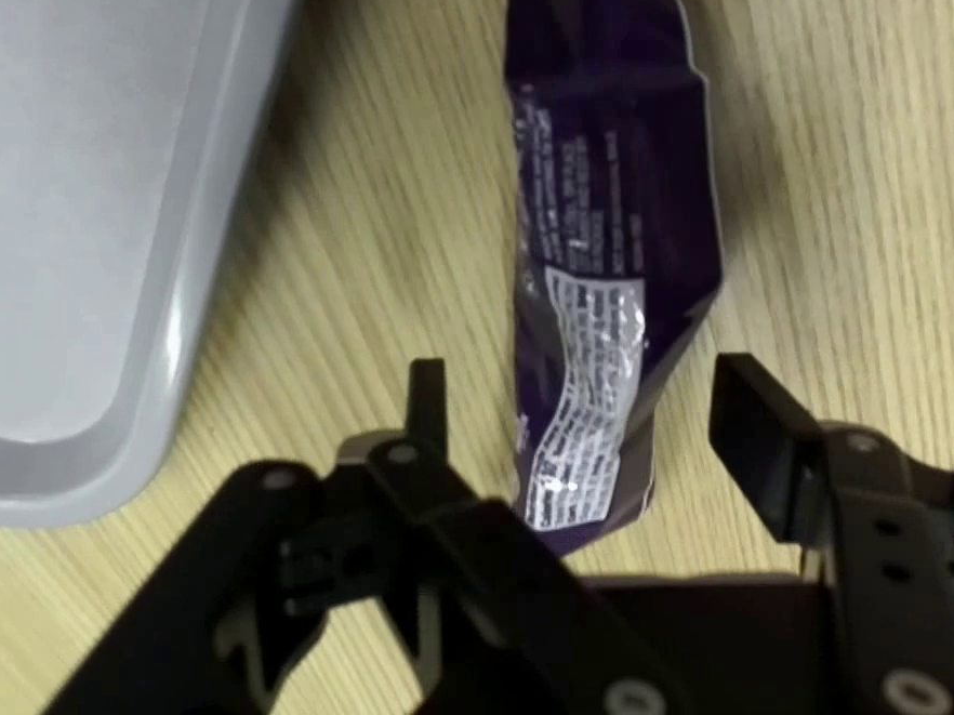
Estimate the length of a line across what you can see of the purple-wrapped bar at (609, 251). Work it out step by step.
Real size ≈ 3.8 cm
Edge pixels: (517, 254), (719, 248)
Size in pixels = √((719 − 517)² + (254 − 248)²) = 202 px
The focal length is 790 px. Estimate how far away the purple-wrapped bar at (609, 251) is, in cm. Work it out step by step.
Depth = focal length × real size / size in pixels = 790 × 3.8 / 202 = 14.9 cm
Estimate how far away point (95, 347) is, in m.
0.22
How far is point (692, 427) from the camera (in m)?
0.21
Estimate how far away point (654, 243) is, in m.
0.14
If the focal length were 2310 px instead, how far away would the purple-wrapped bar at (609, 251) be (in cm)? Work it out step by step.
Depth = focal length × real size / size in pixels = 2310 × 3.8 / 202 = 43.5 cm
